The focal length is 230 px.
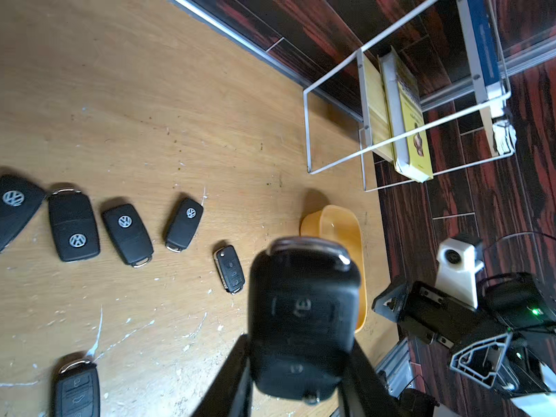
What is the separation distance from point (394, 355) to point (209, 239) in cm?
68.7

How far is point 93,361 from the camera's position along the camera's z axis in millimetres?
249

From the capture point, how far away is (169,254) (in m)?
0.317

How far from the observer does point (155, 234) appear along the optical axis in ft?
1.015

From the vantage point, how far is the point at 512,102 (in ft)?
1.964

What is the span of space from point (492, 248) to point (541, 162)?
0.235 metres

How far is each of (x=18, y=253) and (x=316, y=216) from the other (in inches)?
16.28

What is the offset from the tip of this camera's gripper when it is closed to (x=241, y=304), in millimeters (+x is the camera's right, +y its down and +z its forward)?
(-63, 92, 281)

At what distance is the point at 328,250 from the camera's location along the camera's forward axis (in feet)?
0.249

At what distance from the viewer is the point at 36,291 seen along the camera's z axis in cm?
23.1

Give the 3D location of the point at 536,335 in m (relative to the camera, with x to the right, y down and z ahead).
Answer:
(0.289, 0.133, 0.242)

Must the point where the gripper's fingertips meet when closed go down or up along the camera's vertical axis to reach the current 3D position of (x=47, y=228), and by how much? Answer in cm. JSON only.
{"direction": "up", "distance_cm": 3.3}

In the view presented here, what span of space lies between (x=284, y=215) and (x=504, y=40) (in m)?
0.640

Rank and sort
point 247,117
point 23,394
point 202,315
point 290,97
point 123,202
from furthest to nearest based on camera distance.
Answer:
point 290,97
point 247,117
point 202,315
point 123,202
point 23,394

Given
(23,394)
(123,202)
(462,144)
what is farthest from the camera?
(462,144)

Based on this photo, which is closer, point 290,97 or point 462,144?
point 290,97

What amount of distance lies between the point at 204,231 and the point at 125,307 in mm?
126

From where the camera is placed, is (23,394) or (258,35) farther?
(258,35)

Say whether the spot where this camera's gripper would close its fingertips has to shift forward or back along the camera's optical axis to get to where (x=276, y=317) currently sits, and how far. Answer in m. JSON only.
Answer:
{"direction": "back", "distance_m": 0.020}

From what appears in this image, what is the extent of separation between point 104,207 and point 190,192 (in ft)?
0.338

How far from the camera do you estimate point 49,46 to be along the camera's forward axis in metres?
0.272

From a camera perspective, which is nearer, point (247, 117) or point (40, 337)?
point (40, 337)

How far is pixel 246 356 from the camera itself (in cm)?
7.9

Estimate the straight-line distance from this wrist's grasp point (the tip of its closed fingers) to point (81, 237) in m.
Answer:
0.256

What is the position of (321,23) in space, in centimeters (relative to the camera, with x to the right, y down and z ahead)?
(8.6, -33.3, 44.7)

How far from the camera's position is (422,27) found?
46.5cm

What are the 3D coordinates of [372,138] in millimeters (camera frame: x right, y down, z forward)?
(183, -126, 441)
